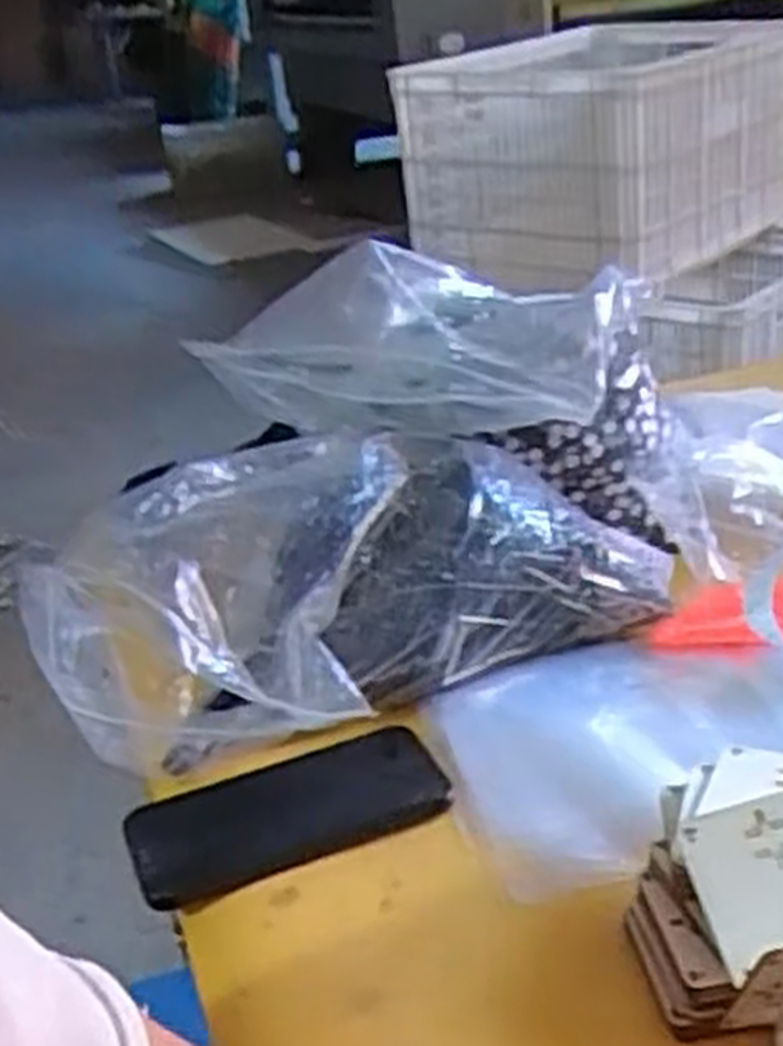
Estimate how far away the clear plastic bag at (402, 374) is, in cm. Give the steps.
Edge pixels: (185, 345), (647, 495)
Real size ≈ 31.9 cm
Apparent size = sqrt((647 - 185)^2 + (495 - 345)^2) = 486 px
Focal length ≈ 1230 px
Distance = focal length * real size / apparent size = 1230 * 31.9 / 486 = 80.7 cm
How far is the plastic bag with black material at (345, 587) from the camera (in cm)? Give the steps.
Edge pixels: (81, 731), (669, 556)
Real size ≈ 36.4 cm
Apparent size = sqrt((669 - 81)^2 + (731 - 556)^2) = 613 px
Distance = focal length * real size / apparent size = 1230 * 36.4 / 613 = 73.0 cm
